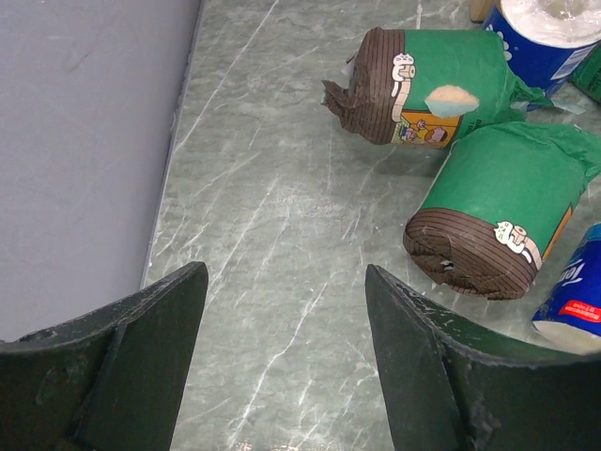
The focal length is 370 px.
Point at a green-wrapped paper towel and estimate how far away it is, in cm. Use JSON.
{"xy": [493, 215], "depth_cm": 28.5}
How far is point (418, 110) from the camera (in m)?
0.331
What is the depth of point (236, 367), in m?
0.375
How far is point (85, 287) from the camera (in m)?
0.347
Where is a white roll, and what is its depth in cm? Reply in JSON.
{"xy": [562, 23], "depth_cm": 32.0}
